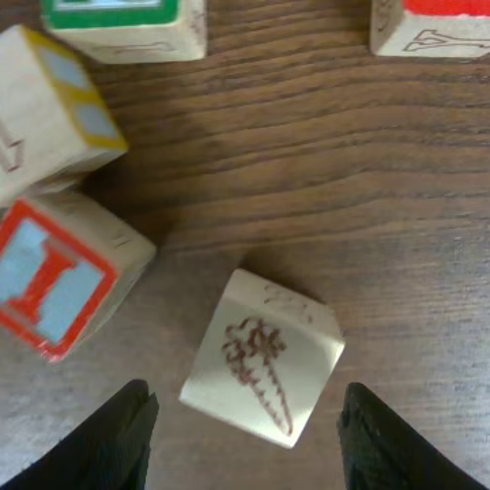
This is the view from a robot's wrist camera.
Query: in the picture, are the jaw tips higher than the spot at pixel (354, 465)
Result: yes
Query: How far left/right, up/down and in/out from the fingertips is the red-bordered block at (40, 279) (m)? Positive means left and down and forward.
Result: [0.047, -0.021, 0.017]
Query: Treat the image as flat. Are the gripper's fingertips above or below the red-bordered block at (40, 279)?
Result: below
